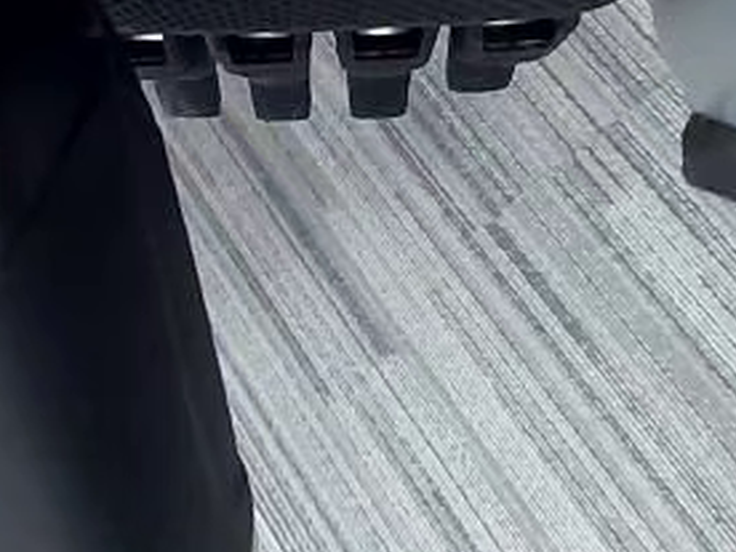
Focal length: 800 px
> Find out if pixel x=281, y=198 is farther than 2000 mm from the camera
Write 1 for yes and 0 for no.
0
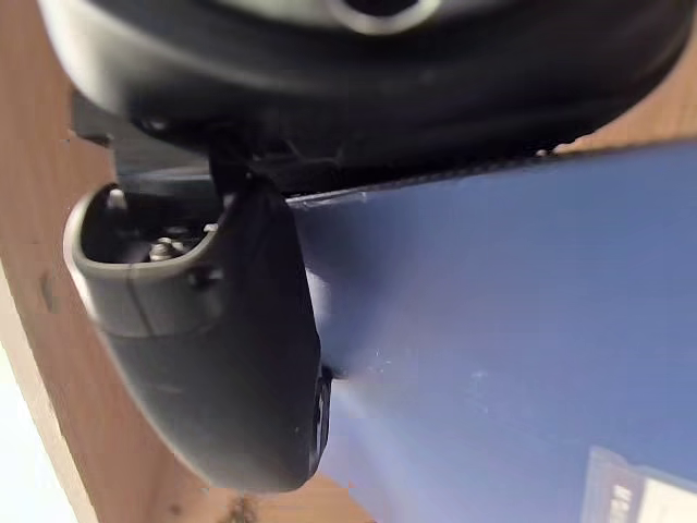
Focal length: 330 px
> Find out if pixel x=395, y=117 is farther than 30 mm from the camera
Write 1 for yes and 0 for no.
1
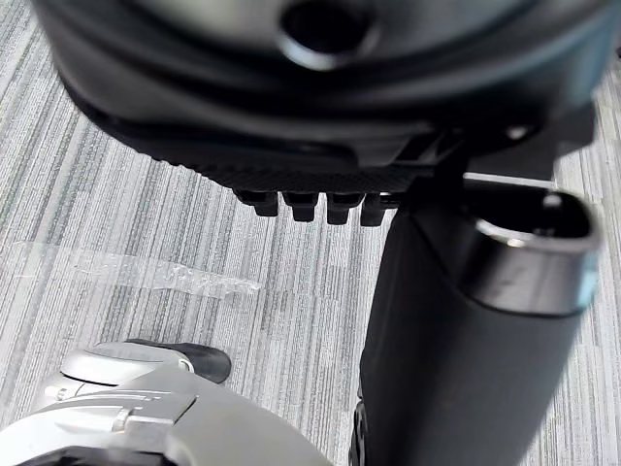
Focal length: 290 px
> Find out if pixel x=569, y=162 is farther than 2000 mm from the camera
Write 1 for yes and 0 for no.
0
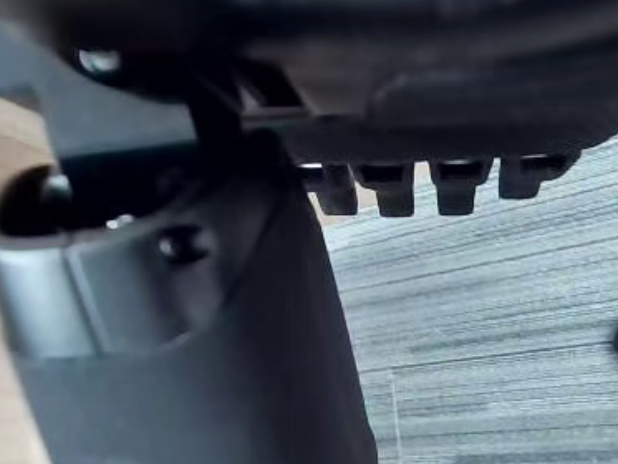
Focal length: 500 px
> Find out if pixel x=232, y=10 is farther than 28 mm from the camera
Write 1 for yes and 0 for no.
1
